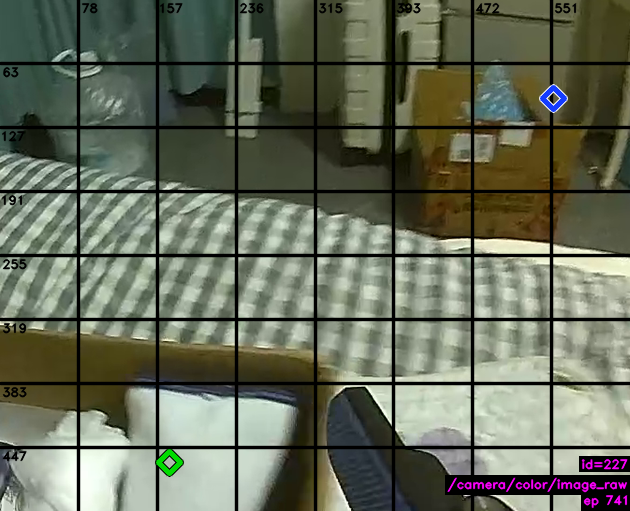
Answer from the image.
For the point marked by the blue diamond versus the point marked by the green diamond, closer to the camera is the point marked by the green diamond.
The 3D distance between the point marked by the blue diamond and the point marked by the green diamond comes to 162.6 centimetres.
